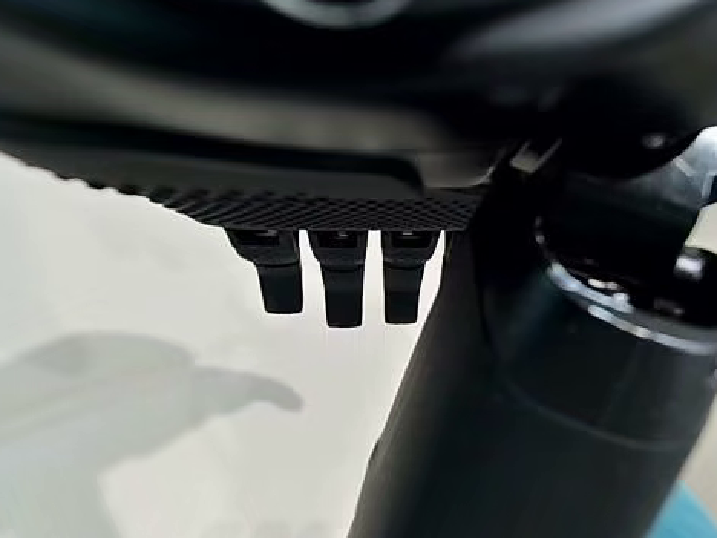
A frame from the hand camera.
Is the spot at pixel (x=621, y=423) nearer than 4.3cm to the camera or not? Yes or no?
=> No
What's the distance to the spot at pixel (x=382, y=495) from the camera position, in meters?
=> Around 0.088m
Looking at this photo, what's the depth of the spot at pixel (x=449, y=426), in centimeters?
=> Around 7.2cm
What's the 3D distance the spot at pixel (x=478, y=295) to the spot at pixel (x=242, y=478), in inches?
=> Around 9.4in
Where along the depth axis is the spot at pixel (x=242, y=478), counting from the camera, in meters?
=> Around 0.263m
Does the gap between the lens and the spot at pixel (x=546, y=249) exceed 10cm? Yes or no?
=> No
